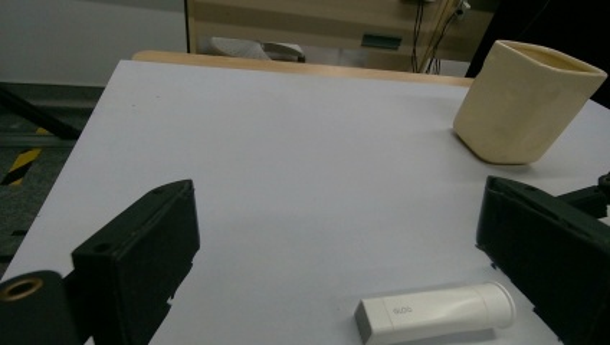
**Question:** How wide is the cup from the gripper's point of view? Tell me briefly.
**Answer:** 10.0 cm or so.

